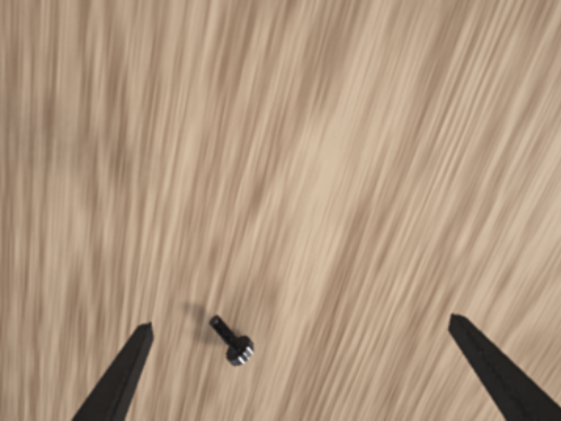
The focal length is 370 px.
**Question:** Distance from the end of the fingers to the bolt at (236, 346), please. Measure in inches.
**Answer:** 3.4 in

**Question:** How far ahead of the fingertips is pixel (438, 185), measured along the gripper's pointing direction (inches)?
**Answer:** 2.6 in

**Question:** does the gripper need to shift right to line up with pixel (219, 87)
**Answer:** no

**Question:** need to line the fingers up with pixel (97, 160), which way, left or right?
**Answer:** left

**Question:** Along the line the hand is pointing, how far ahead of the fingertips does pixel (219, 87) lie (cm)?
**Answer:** 6.6 cm

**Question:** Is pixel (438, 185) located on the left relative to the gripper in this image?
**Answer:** no

